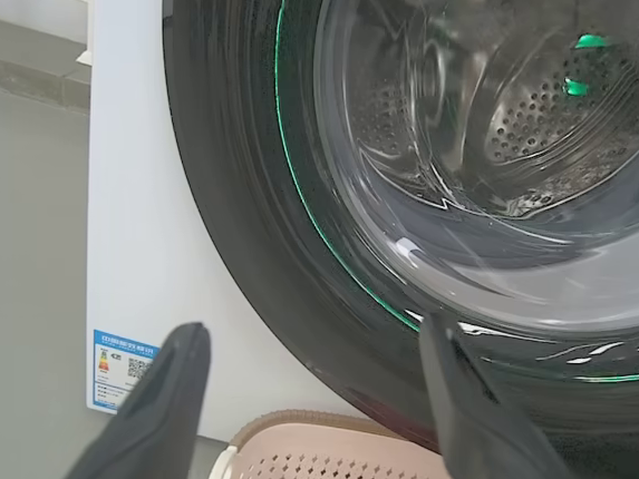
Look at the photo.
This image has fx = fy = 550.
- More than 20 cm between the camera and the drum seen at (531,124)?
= yes
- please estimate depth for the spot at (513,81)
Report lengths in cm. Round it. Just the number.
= 36
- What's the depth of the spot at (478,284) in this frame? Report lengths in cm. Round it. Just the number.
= 41
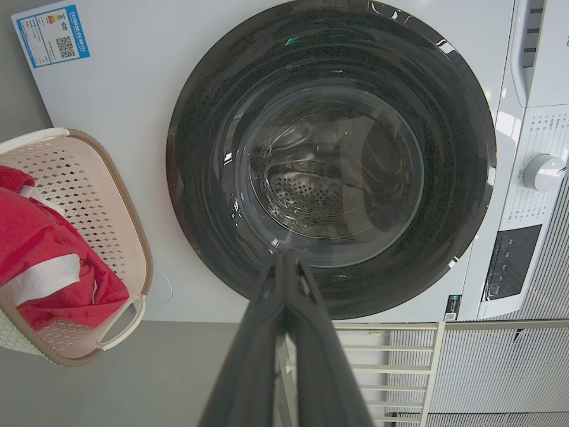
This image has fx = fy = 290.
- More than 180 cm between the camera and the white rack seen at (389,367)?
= no
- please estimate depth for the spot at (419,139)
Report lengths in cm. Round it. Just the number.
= 38
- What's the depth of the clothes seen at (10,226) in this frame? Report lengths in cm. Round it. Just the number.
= 26
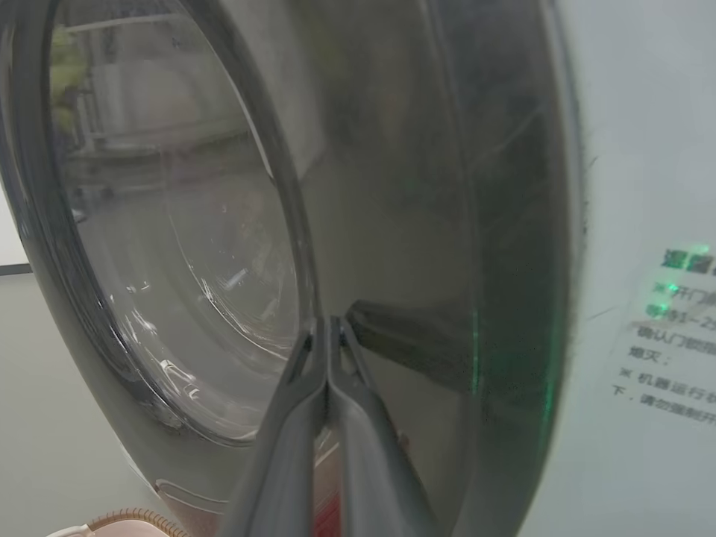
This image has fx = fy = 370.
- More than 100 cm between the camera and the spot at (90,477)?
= no
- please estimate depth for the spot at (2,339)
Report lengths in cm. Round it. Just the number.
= 83
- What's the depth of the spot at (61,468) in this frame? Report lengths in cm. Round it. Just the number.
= 51
